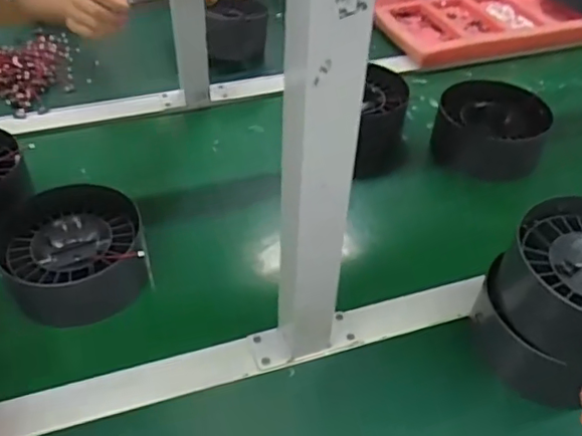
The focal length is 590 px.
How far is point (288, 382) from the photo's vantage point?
1.722 feet

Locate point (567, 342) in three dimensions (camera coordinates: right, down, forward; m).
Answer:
(0.226, 0.101, 0.486)

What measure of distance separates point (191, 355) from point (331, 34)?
33.1 cm

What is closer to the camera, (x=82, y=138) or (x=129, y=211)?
(x=129, y=211)

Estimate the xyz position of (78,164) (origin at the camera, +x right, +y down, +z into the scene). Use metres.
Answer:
(-0.283, -0.072, 0.777)

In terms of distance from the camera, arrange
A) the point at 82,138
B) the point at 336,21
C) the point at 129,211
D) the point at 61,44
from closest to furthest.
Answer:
the point at 336,21 < the point at 129,211 < the point at 82,138 < the point at 61,44

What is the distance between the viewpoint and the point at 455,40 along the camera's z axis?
0.988 metres

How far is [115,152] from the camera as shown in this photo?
2.664ft

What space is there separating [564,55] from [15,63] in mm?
883

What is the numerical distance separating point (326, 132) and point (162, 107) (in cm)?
55.8

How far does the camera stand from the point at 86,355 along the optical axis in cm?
59.4

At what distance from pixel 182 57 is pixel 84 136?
0.598ft

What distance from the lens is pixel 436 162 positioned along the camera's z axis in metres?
0.773

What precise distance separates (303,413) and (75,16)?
68.0cm

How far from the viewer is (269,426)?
0.496m

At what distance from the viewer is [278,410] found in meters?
0.505

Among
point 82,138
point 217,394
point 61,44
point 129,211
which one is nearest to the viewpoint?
point 217,394

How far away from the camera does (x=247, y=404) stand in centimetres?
50.6

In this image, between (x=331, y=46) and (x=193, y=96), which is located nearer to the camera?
(x=331, y=46)

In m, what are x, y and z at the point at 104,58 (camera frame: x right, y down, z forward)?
(-0.338, -0.288, 1.053)

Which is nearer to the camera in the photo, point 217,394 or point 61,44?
point 217,394

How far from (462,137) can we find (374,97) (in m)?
0.143

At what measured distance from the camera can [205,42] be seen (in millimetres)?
808
